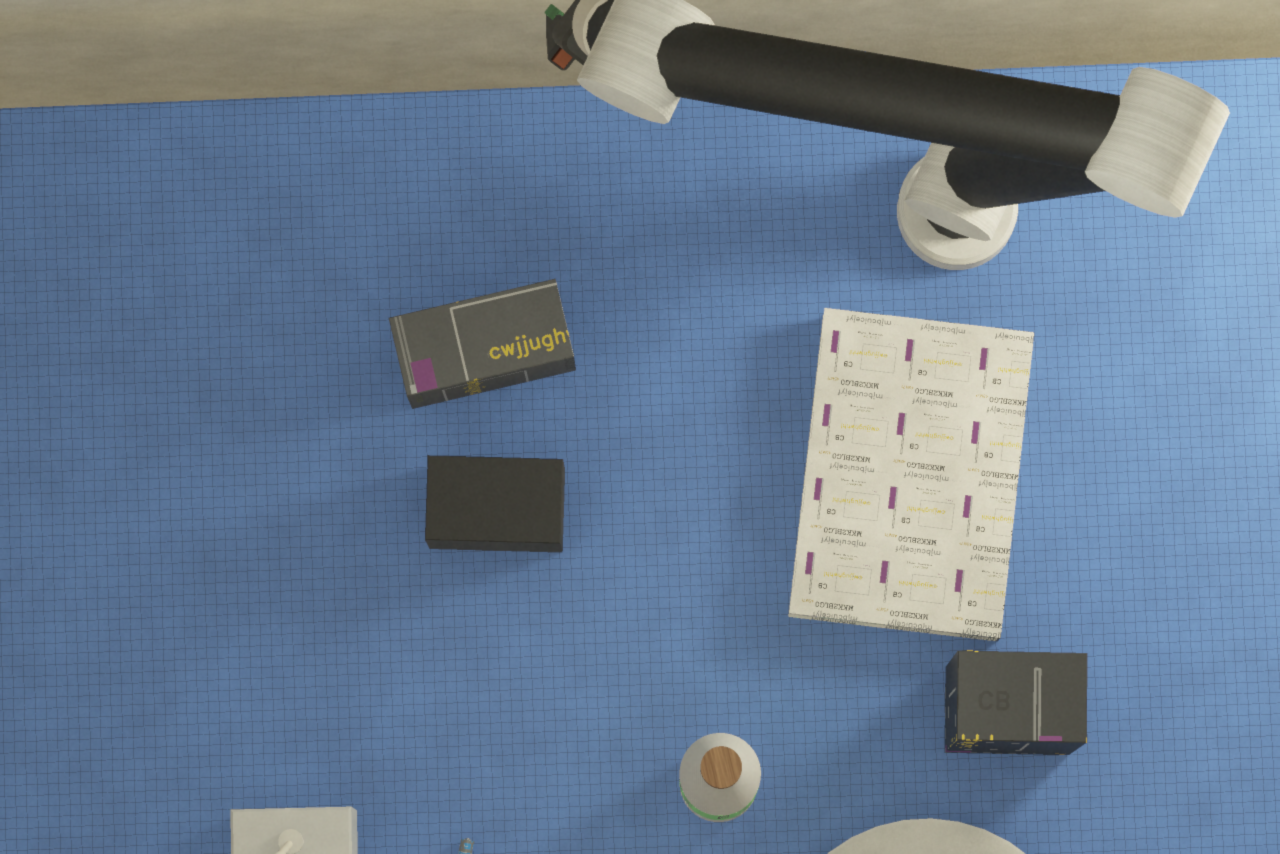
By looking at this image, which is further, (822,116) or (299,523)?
(299,523)

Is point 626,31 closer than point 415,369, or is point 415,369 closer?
point 626,31

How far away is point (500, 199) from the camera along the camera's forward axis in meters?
3.745

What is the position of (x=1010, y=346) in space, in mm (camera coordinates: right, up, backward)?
(284, 62, -3693)

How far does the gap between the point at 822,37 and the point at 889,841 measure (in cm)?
71.0

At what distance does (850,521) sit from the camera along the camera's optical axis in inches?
144.78

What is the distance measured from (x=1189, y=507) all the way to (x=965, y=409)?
191mm

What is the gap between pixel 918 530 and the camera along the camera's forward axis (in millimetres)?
3676

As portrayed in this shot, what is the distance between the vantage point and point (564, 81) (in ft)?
13.513

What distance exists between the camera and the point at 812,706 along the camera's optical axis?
3.695m

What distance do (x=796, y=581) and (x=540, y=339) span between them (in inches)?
10.57

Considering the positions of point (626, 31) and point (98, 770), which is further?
point (98, 770)

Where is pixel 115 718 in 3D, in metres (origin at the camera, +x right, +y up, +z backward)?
(-0.402, -0.224, -3.698)

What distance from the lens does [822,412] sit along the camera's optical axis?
368.8 cm

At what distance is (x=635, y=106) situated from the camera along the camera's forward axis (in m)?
3.349

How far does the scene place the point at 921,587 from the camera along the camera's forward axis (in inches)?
144.52

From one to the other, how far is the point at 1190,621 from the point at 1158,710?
2.87 inches
